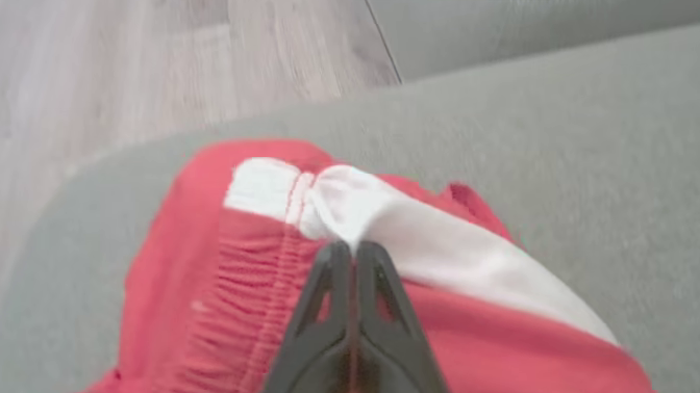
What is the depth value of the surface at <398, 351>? About 7.5 cm
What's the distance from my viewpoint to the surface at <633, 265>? About 23.5 cm
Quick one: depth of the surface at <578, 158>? About 28.3 cm
